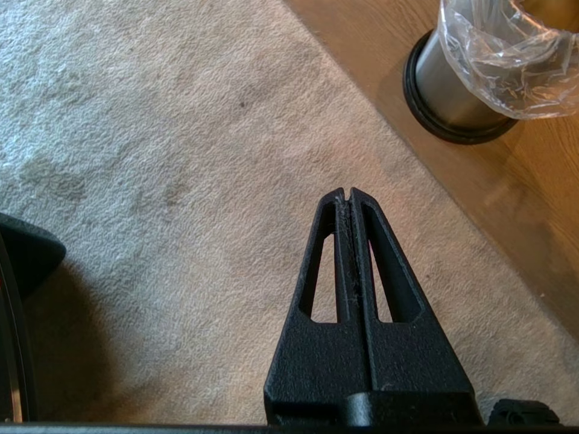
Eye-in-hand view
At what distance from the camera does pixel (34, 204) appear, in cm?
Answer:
About 70.5 cm.
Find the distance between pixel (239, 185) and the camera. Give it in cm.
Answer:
About 69.7 cm.
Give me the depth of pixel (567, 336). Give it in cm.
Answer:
About 64.4 cm.
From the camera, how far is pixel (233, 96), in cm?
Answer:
About 72.1 cm.
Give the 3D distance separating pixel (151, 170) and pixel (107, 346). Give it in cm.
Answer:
About 30.2 cm.
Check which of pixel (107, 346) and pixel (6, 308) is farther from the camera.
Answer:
Pixel (107, 346).
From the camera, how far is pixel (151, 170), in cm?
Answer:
About 70.5 cm.
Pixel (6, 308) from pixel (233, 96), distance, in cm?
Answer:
About 55.2 cm.
